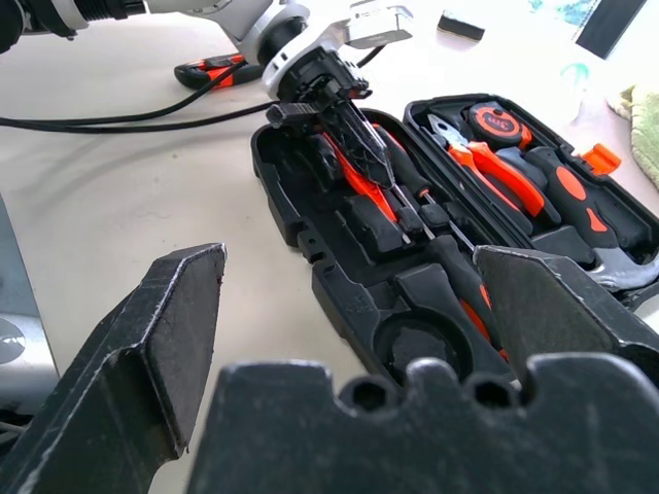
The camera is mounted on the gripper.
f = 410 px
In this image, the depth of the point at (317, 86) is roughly 280 millimetres.
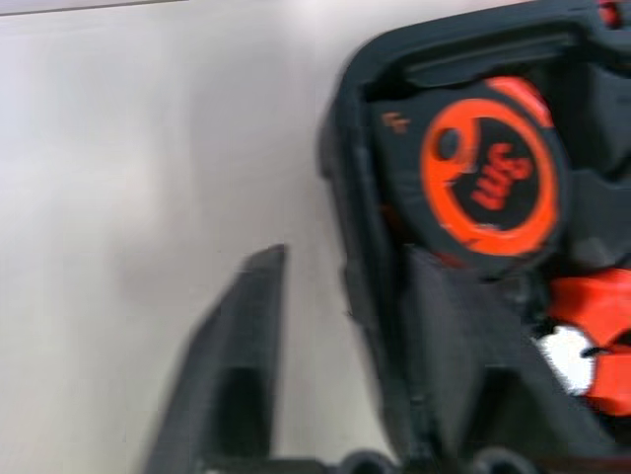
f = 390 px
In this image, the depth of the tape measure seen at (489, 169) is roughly 107 millimetres.
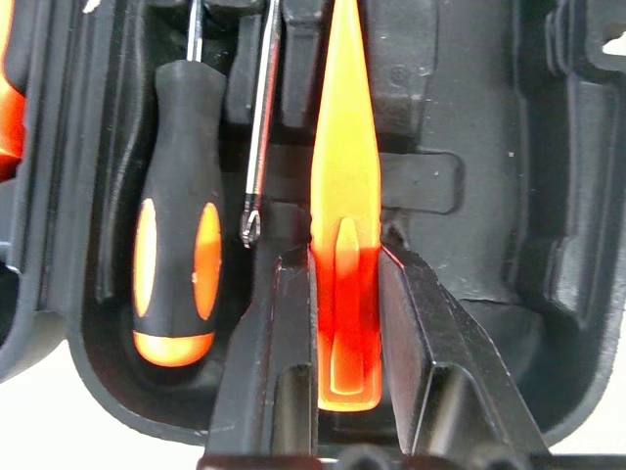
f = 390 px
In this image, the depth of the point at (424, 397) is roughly 62 millimetres.
